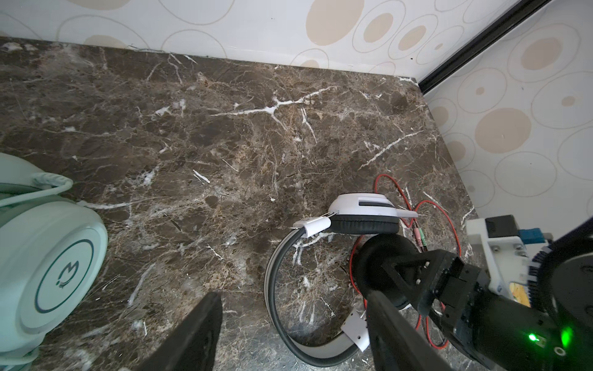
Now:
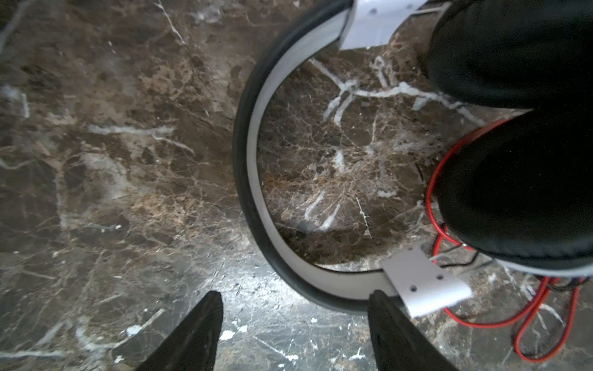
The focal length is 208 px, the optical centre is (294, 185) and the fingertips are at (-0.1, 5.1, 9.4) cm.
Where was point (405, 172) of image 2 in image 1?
[337, 272]
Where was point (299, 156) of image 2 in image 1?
[287, 288]
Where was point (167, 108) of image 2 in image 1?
[219, 294]
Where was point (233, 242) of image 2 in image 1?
[267, 356]
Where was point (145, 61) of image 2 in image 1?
[205, 275]
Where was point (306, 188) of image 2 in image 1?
[296, 304]
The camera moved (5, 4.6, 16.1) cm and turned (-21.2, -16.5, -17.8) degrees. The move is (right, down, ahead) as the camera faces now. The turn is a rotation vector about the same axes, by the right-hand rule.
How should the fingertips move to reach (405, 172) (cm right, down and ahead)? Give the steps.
In image 1: (337, 272)
Lens distortion: small, but non-square pixels can throw off triangulation
Depth by eye ≈ 16.3 cm
Right of the camera = (x − centre x) × depth ÷ focal length = (405 − 294) × 16.3 ÷ 208 = 8.7 cm
Down from the camera = (y − centre y) × depth ÷ focal length = (172 − 185) × 16.3 ÷ 208 = -1.0 cm
From the fingertips = (right, down, depth) − fingertips = (8.7, -1.0, 16.3) − (-0.1, 5.1, 9.4) = (8.8, -6.1, 6.9) cm
Between the fingers? no
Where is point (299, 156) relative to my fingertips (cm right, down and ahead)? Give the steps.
In image 1: (287, 288)
Lens distortion: small, but non-square pixels can throw off triangulation
Depth by eye ≈ 14.8 cm
Right of the camera ≈ 0.4 cm
Down from the camera ≈ -1.9 cm
From the fingertips = (right, down, depth) − fingertips = (0.4, -1.9, 14.8) − (-0.1, 5.1, 9.4) = (0.5, -7.0, 5.4) cm
Between the fingers? no
